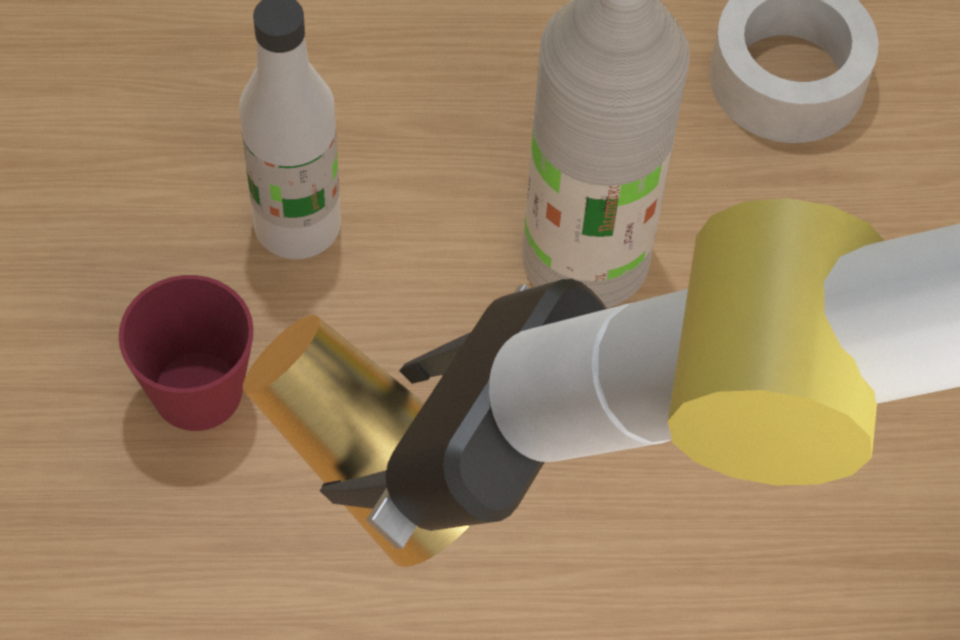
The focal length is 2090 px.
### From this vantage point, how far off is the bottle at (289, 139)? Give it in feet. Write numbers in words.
four feet

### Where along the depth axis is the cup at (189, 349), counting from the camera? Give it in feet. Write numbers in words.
five feet

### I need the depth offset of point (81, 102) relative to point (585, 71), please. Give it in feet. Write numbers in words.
one foot

